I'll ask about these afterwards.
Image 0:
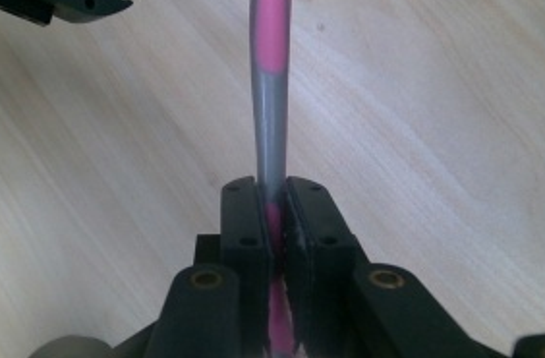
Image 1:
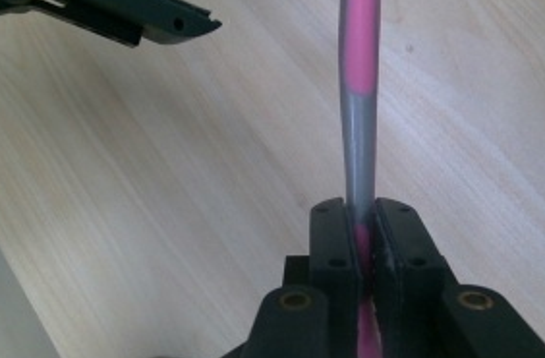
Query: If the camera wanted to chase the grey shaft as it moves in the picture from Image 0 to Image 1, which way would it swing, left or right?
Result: right
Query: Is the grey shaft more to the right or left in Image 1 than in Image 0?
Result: right
